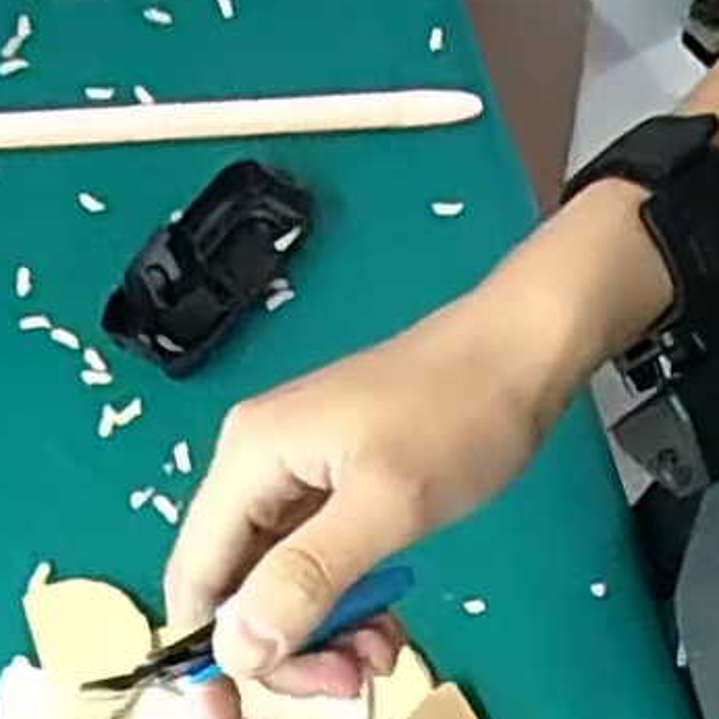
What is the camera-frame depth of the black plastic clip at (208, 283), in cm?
59.5
